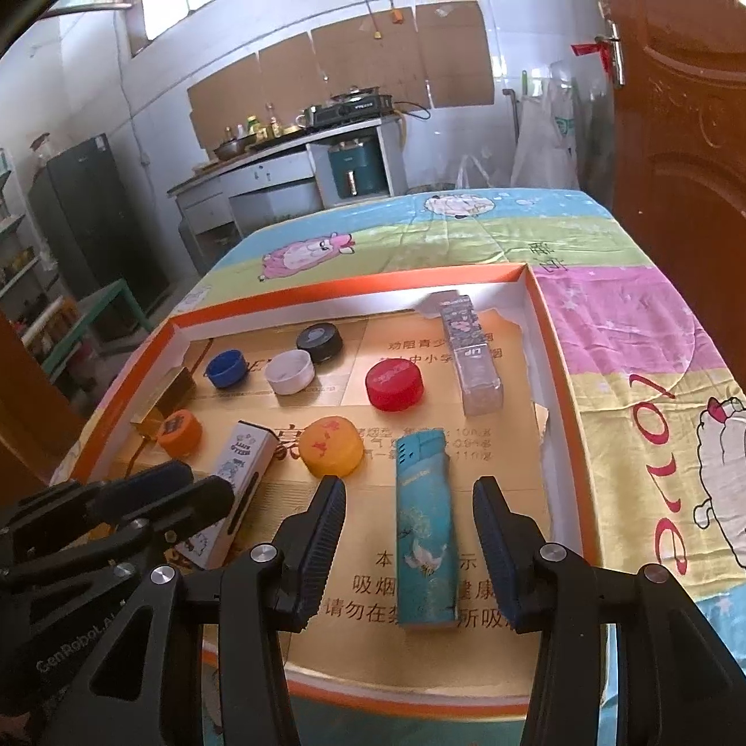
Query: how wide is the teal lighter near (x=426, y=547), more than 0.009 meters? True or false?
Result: True.
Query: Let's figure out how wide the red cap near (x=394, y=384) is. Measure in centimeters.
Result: Around 2.8 centimeters.
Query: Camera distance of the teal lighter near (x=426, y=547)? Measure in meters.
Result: Around 0.121 meters.
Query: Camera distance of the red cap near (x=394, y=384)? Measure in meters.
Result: Around 0.177 meters.
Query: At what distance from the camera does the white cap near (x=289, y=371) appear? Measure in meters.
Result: Around 0.207 meters.
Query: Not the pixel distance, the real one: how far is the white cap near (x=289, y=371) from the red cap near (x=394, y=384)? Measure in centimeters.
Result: Around 7.2 centimeters.
